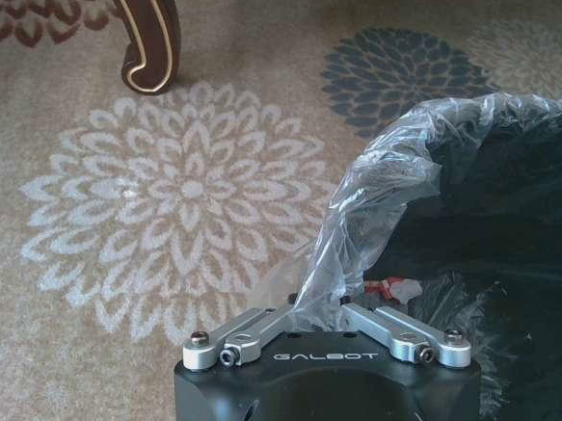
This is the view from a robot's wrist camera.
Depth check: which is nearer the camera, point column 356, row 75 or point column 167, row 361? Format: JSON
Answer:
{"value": "point column 167, row 361"}
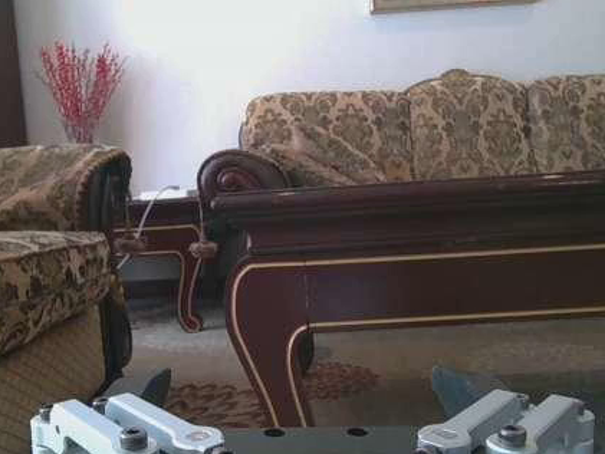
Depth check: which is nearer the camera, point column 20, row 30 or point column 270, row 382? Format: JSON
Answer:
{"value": "point column 270, row 382"}
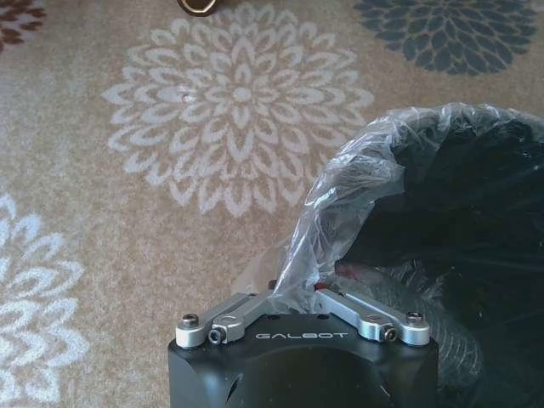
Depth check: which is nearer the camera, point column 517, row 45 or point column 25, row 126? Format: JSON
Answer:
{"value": "point column 25, row 126"}
